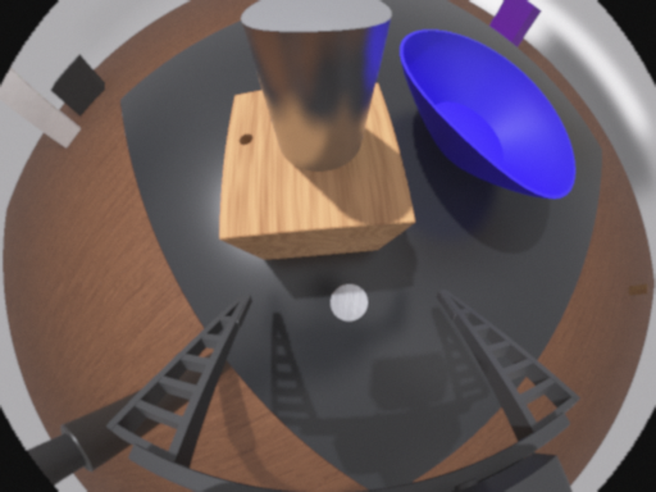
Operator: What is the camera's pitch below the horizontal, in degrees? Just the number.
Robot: 80
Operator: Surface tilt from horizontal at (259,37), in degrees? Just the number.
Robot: 90
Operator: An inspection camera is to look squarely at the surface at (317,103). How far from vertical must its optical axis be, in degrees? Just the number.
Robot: 90
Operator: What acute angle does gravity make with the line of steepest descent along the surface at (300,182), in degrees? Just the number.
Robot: 90
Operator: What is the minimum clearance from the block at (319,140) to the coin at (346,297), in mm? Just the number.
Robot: 21
